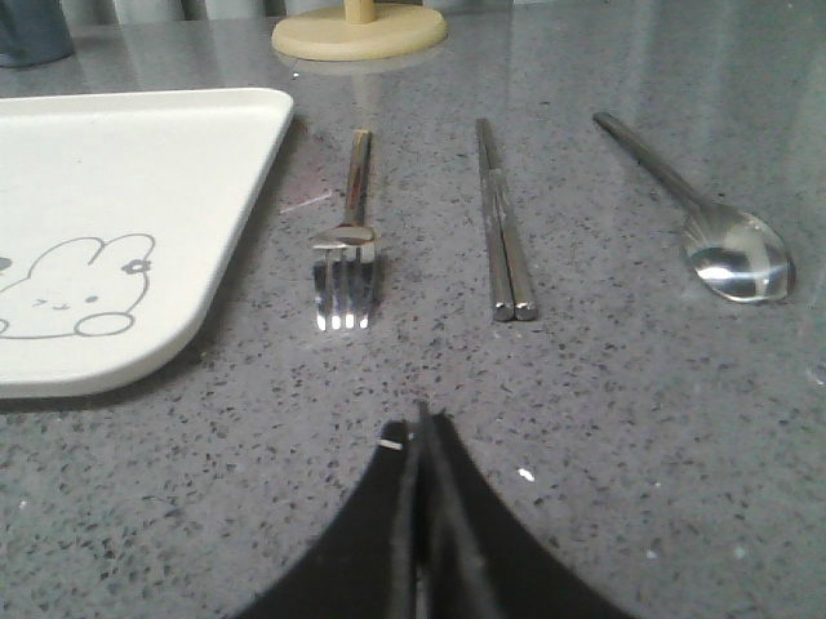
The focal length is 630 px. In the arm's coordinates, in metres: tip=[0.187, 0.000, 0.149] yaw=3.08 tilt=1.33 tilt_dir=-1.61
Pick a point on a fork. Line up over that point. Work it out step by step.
Fork: pixel (350, 246)
Where the gripper would land: (443, 600)
Gap right in the image ≈ -0.028 m
Gap up in the image ≈ 0.131 m
Image right, in the arm's axes = (cos(yaw), sin(yaw)) = (cos(3.08), sin(3.08)) = (-0.998, 0.062)
Image up, in the arm's axes = (-sin(yaw), cos(yaw)) = (-0.062, -0.998)
Move = gap right * image right + gap up * image up = -0.028 * (-0.998, 0.062) + 0.131 * (-0.062, -0.998) = (0.020, -0.132) m
New position = tip + move = (0.187, 0.000) + (0.020, -0.132) = (0.207, -0.132) m
Distance to move = sqrt(0.020^2 + (-0.132)^2) = 0.134 m
Already lined up (within 0.02 m)? 0.134 >= 0.02, so no
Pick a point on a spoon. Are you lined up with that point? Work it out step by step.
Spoon: pixel (716, 219)
Where the gripper would land: (443, 600)
Gap right in the image ≈ 0.112 m
Gap up in the image ≈ 0.143 m
Image right, in the arm's axes = (cos(yaw), sin(yaw)) = (cos(3.08), sin(3.08)) = (-0.998, 0.062)
Image up, in the arm's axes = (-sin(yaw), cos(yaw)) = (-0.062, -0.998)
Move = gap right * image right + gap up * image up = 0.112 * (-0.998, 0.062) + 0.143 * (-0.062, -0.998) = (-0.121, -0.136) m
New position = tip + move = (0.187, 0.000) + (-0.121, -0.136) = (0.066, -0.136) m
Distance to move = sqrt((-0.121)^2 + (-0.136)^2) = 0.182 m
Lined up (within 0.02 m)? 0.182 >= 0.02, so no
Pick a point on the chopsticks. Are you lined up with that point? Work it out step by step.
Chopsticks: pixel (503, 232)
Where the gripper would land: (443, 600)
Gap right in the image ≈ 0.032 m
Gap up in the image ≈ 0.156 m
Image right, in the arm's axes = (cos(yaw), sin(yaw)) = (cos(3.08), sin(3.08)) = (-0.998, 0.062)
Image up, in the arm's axes = (-sin(yaw), cos(yaw)) = (-0.062, -0.998)
Move = gap right * image right + gap up * image up = 0.032 * (-0.998, 0.062) + 0.156 * (-0.062, -0.998) = (-0.042, -0.154) m
New position = tip + move = (0.187, 0.000) + (-0.042, -0.154) = (0.145, -0.154) m
Distance to move = sqrt((-0.042)^2 + (-0.154)^2) = 0.160 m
Lined up (within 0.02 m)? 0.160 >= 0.02, so no
